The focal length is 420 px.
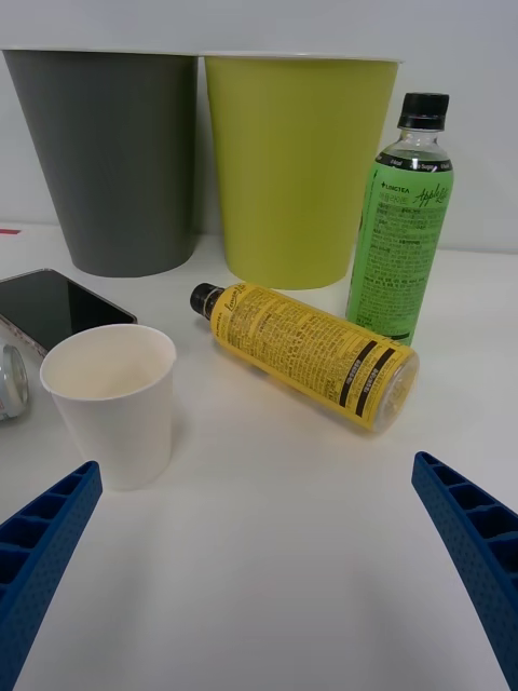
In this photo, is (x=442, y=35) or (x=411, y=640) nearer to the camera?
(x=411, y=640)

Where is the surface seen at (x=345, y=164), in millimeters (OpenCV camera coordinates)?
(88, -180, 418)

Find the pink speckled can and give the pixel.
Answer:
(10, 380)

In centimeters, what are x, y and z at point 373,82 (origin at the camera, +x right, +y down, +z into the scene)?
(10.4, -23.7, 37.6)

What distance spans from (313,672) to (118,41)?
637 millimetres

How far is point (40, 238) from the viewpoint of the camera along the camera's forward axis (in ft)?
2.00

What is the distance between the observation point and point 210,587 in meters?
0.21

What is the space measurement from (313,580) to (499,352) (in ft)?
0.97

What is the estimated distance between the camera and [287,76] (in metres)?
0.36

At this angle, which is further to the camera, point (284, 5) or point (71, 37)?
point (71, 37)

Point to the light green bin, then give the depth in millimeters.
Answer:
(292,167), 410 millimeters

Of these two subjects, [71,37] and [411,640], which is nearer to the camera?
[411,640]

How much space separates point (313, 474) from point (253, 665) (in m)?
0.11

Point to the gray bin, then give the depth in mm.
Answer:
(113, 163), 427 mm

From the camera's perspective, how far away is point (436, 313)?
1.511 ft

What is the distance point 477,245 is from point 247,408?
0.48 m

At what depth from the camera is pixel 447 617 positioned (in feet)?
0.68

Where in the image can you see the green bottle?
[403,239]

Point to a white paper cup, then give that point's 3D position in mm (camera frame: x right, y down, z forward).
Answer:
[113,405], at (-71, 29, 210)

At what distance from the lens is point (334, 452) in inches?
11.50

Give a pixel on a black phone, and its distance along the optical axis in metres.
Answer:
(55, 308), 0.377 metres

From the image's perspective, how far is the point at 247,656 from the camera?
19.0cm

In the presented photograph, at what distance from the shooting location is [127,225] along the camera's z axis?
0.47 m
